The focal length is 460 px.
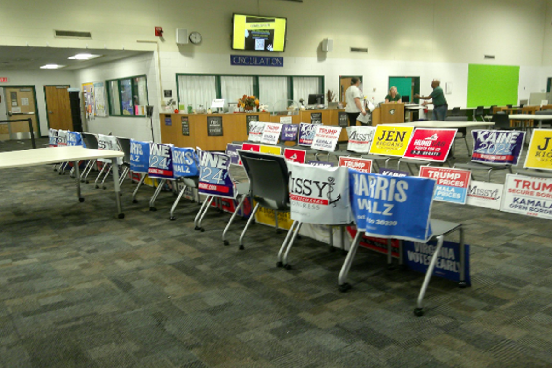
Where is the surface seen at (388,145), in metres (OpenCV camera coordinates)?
(1.63, -0.56, 6.60)

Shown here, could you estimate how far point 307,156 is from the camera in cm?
855

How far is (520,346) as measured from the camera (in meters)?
2.44

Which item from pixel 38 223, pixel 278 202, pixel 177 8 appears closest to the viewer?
pixel 278 202

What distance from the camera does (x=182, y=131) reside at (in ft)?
35.6

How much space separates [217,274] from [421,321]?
160 centimetres

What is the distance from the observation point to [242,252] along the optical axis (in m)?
4.13

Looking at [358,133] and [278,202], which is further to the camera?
[358,133]

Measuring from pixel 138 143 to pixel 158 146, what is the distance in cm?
56

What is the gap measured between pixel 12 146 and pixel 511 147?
14.6m

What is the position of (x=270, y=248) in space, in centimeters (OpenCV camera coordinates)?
(-5, 59, 422)

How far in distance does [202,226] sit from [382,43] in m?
11.6

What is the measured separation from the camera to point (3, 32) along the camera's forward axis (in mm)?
9281

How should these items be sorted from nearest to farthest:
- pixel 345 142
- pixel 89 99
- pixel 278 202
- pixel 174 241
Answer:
pixel 278 202 → pixel 174 241 → pixel 345 142 → pixel 89 99

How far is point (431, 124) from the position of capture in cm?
807

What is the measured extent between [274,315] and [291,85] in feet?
36.1

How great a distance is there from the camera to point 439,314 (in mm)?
2828

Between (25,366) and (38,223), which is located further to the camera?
(38,223)

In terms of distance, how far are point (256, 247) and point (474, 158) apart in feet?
10.8

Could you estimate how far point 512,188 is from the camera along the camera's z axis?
497cm

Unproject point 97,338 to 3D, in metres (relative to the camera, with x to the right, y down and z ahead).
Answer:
(-1.05, 0.91, 2.68)

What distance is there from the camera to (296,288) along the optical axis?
3.31 meters
